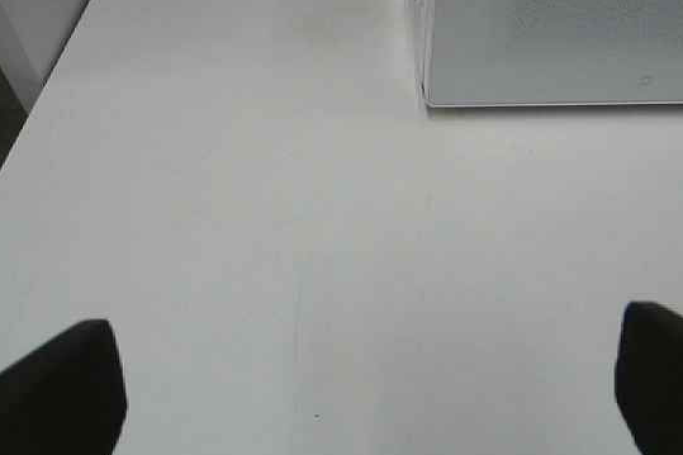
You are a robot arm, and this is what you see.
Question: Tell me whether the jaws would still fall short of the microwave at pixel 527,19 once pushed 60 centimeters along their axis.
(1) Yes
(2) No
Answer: (2)

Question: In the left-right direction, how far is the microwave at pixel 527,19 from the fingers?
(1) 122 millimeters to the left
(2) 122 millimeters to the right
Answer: (2)

